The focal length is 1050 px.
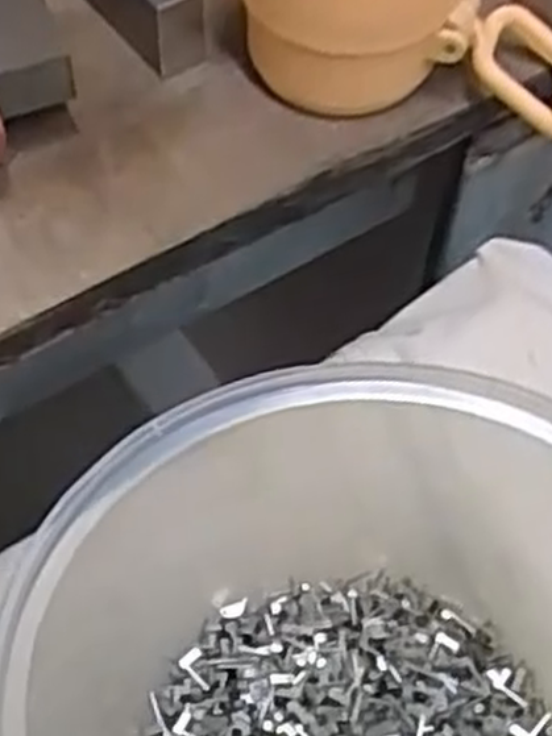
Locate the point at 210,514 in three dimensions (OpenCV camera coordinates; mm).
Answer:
(-16, 36, 260)

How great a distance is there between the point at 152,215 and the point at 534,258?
118 millimetres

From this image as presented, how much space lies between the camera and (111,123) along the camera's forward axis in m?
0.34

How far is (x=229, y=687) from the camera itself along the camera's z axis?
9.62 inches

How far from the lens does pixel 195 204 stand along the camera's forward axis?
0.32 metres

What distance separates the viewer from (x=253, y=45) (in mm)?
339

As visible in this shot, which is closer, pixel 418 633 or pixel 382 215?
pixel 418 633

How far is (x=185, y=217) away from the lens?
1.030 feet

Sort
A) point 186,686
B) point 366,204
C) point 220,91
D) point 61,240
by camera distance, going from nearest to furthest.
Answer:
point 186,686 < point 61,240 < point 220,91 < point 366,204

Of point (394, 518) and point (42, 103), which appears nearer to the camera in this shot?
point (394, 518)

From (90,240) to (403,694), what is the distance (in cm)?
15.8

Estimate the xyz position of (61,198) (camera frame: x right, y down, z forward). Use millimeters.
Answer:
(-64, -50, 321)

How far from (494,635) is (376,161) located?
0.492ft

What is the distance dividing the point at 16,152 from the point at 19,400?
79 millimetres

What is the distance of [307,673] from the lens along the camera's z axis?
242 mm

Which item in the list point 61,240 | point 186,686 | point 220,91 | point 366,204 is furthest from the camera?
point 366,204

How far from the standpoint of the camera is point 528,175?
385 mm

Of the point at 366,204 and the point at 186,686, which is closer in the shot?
the point at 186,686

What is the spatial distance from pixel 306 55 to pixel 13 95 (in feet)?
0.28

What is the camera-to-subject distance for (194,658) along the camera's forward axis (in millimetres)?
249

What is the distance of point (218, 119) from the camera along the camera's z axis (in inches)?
13.32

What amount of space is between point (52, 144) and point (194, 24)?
62 mm

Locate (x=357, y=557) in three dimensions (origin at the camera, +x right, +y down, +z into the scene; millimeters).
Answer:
(21, 48, 263)
